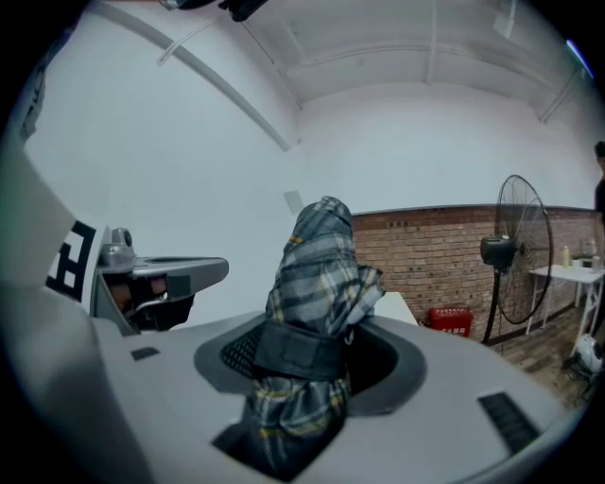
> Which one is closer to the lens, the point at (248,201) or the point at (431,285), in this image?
The point at (248,201).
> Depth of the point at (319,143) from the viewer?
Around 55.7 inches.
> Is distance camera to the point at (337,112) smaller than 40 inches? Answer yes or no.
No.
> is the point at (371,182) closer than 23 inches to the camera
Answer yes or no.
No.
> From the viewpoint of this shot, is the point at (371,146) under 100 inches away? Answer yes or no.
Yes.
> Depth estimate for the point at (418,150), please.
Around 39.2 inches.
